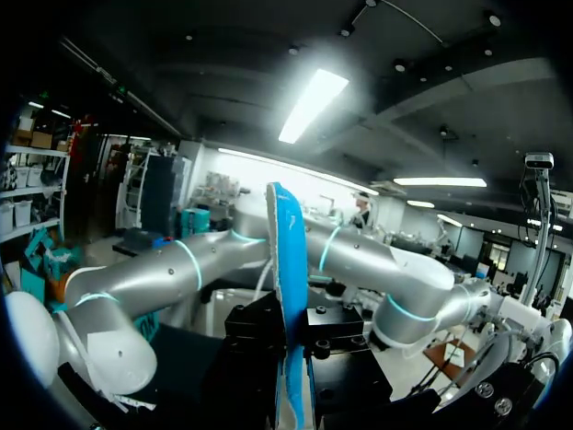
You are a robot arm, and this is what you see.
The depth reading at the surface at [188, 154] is 4.75m.
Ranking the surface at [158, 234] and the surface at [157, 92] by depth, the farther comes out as the surface at [157, 92].
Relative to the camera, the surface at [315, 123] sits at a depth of 3.36m.
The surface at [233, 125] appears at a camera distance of 4.50m.
